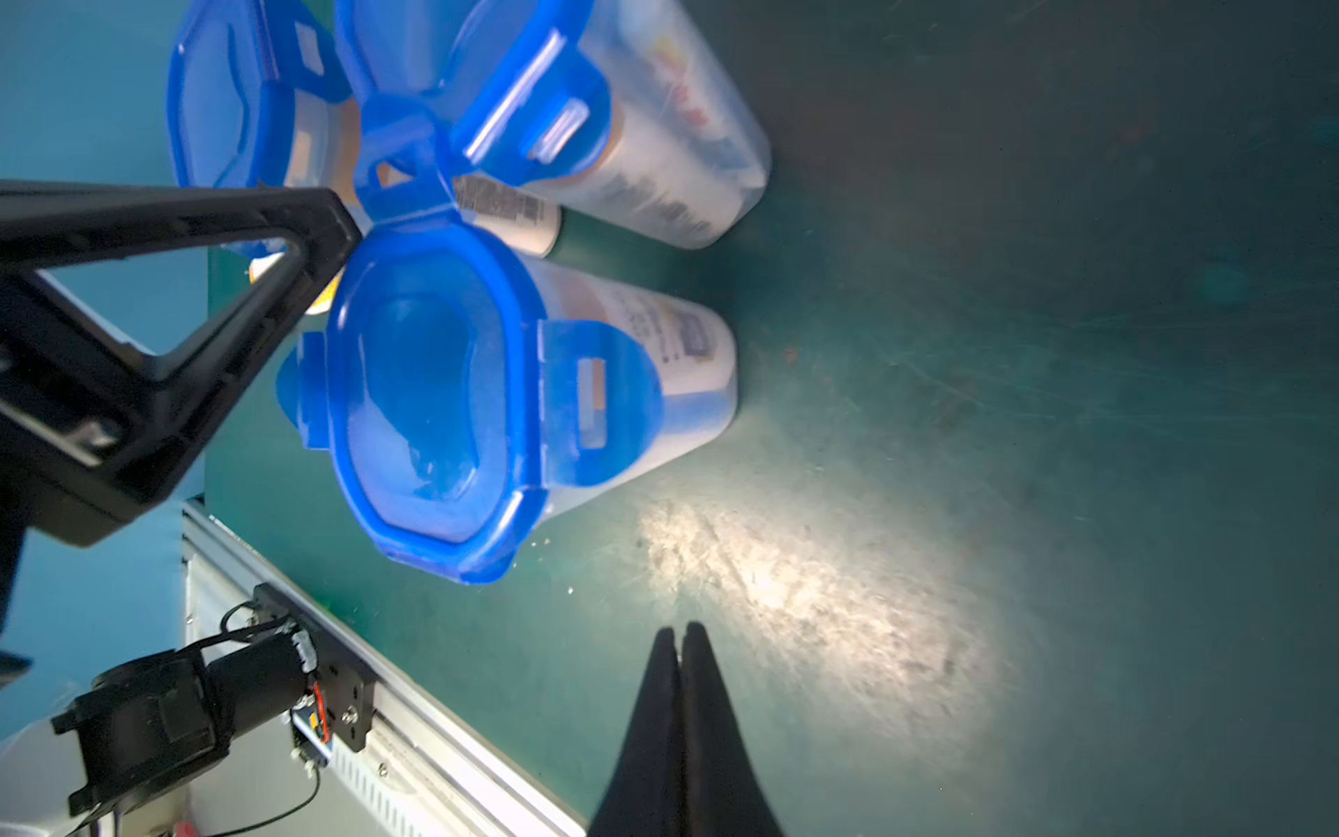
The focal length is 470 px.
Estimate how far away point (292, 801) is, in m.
0.480
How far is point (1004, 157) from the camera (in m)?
0.178
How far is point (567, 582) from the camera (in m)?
0.291
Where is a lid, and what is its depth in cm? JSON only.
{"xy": [481, 88], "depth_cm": 10.5}
